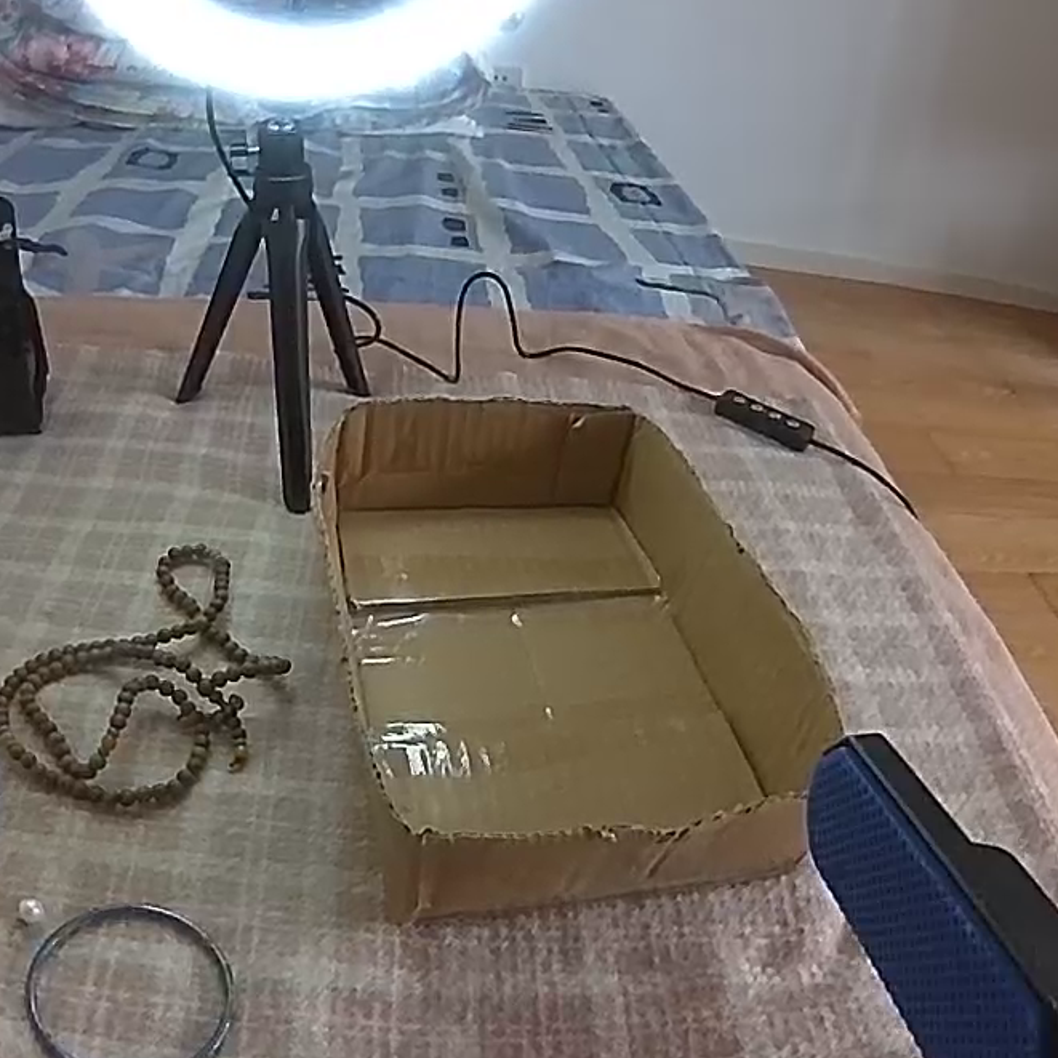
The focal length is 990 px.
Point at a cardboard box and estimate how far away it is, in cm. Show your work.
Location: (593, 703)
Edges: (350, 668), (787, 608)
Span in pixels = sqrt((787 - 350)**2 + (668 - 608)**2) = 441 px
Actual span ~ 18.5 cm
Distance = focal length * actual span / span in pixels = 990 * 18.5 / 441 = 41.5 cm
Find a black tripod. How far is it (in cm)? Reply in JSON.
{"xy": [282, 220], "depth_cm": 51.0}
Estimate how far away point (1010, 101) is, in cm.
164.3
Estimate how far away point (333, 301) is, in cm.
58.1
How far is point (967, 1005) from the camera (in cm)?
6.4
